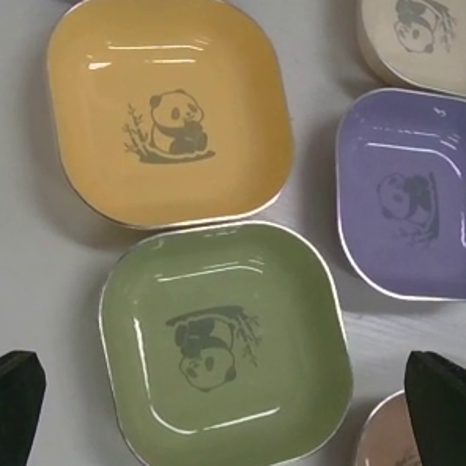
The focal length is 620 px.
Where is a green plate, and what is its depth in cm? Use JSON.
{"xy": [225, 337], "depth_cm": 38.3}
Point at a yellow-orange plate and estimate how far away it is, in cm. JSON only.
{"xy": [169, 99], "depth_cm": 39.3}
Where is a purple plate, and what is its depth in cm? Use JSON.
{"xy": [432, 230], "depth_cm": 44.2}
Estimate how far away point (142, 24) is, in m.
0.375
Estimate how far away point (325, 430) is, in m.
0.368
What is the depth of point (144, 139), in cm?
38.5
